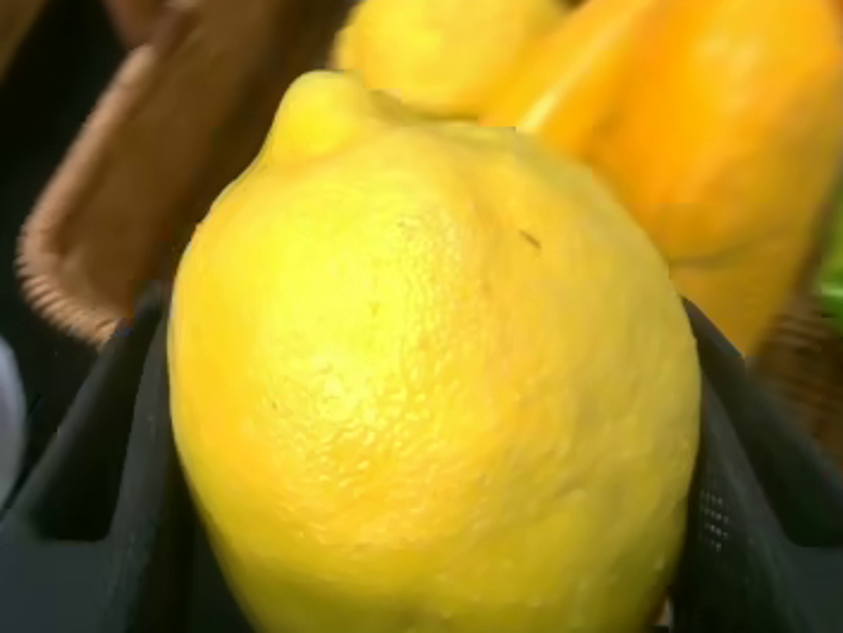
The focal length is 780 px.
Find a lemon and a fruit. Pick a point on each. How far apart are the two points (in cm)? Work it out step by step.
Lemon: at (445, 27), depth ≈ 23.6 cm
Fruit: at (435, 352), depth ≈ 7.7 cm
Offset in the image plane ≈ 9.7 cm
Depth offset = 23.6 - 7.7 = 15.9 cm
Distance = √(offset in the image plane² + depth offset²) = √(9.7² + 15.9²) = 18.6 cm
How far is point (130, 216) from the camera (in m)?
0.25
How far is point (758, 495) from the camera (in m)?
0.09
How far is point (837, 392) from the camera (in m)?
0.26
